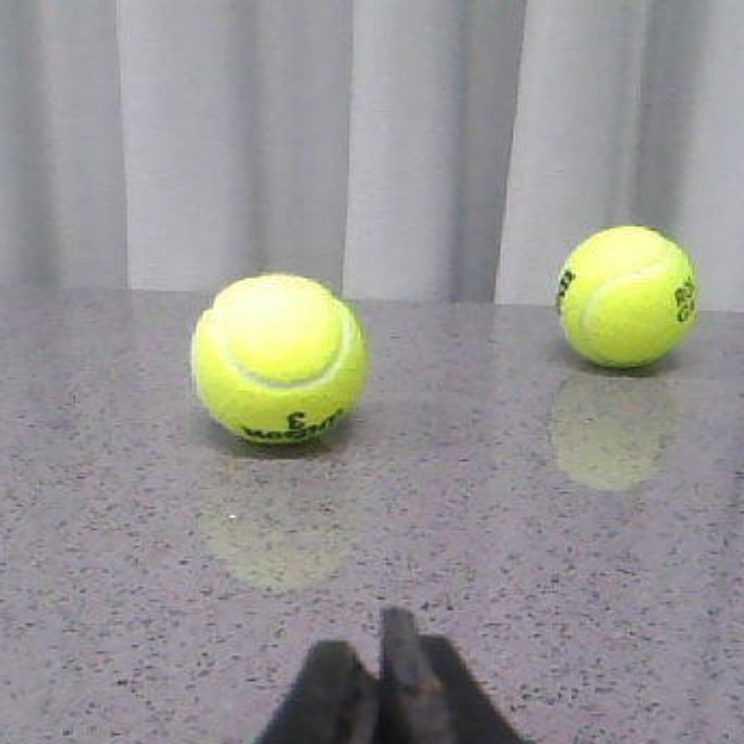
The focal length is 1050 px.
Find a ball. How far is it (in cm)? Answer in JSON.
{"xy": [624, 298], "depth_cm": 49.2}
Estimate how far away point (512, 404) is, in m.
0.473
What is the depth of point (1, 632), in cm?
29.4
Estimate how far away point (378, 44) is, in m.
0.595
